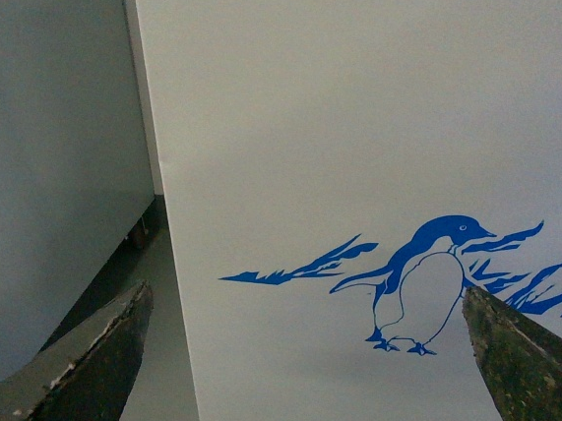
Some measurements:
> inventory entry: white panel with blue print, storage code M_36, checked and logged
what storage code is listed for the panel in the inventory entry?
M_36
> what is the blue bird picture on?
the blue bird picture is on a flat white panel.
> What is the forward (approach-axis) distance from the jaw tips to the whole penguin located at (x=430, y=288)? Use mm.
137 mm.
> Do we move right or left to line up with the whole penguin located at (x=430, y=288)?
Right.
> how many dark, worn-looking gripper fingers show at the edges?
two
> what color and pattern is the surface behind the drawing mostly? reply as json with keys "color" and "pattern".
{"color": "white", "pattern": "plain"}
